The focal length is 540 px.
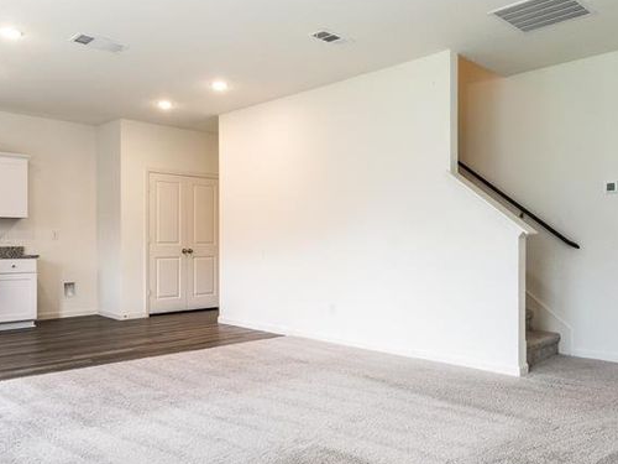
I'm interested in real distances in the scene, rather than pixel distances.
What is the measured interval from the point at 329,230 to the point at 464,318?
1847mm

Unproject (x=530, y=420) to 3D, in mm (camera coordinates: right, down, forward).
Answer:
(1349, 1143, 3200)

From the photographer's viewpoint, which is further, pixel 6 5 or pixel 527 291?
pixel 527 291

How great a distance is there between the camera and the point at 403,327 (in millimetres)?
5224

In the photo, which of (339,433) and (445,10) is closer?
(339,433)

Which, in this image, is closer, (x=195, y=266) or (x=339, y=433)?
(x=339, y=433)

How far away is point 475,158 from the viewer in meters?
5.94

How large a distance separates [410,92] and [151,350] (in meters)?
3.56

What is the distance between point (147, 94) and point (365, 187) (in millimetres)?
2842

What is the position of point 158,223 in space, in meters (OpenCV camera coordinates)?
(-2.21, -0.12, 8.13)

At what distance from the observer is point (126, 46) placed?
491 centimetres

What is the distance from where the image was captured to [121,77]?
19.1 feet

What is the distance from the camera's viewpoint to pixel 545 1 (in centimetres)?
385

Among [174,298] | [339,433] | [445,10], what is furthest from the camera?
[174,298]

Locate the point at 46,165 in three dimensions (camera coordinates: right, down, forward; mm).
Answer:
(-3706, -931, 7897)

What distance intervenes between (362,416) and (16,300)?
5.45 meters

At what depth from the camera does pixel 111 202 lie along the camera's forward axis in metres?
7.98

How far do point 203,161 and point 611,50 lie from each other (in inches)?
231

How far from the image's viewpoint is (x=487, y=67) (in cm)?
534

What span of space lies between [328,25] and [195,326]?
420cm

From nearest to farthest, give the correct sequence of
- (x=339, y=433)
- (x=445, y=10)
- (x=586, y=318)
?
(x=339, y=433)
(x=445, y=10)
(x=586, y=318)

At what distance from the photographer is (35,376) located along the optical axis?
437 centimetres

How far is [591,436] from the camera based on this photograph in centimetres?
291
